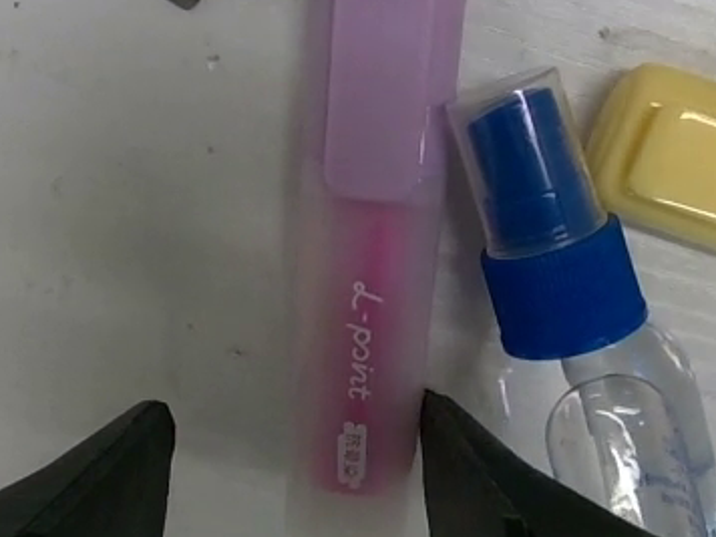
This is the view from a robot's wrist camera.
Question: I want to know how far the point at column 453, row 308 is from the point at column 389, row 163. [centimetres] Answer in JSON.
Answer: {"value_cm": 3.5}

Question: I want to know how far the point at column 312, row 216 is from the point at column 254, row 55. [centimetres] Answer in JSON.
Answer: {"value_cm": 2.9}

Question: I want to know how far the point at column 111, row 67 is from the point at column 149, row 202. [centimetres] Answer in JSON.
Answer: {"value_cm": 2.4}

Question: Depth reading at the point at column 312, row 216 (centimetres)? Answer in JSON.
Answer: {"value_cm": 13.6}

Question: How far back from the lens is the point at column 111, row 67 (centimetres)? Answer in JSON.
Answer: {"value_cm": 13.7}

